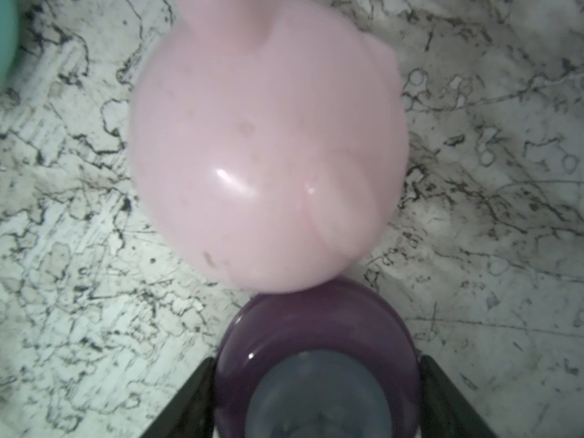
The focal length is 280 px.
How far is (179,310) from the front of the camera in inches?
3.97

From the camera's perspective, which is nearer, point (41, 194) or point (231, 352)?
point (231, 352)

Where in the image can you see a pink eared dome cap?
(266, 149)

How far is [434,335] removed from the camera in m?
0.095

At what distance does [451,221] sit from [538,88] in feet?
0.165

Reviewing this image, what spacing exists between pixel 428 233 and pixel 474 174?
25 mm

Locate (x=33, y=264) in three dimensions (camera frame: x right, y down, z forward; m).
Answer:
(-0.087, 0.015, 0.104)

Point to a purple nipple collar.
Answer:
(317, 333)

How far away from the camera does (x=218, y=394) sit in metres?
0.080

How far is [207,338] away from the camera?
3.98 inches

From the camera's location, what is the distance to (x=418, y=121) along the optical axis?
0.294ft

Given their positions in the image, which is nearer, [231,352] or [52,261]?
[231,352]

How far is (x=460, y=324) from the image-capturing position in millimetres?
94

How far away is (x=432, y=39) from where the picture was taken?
8.7 cm

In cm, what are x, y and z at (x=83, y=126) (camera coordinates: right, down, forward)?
(-6.8, -2.8, 9.8)

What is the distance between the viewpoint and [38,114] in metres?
0.099

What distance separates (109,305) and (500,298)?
13.7cm

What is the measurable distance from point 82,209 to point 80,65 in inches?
1.71
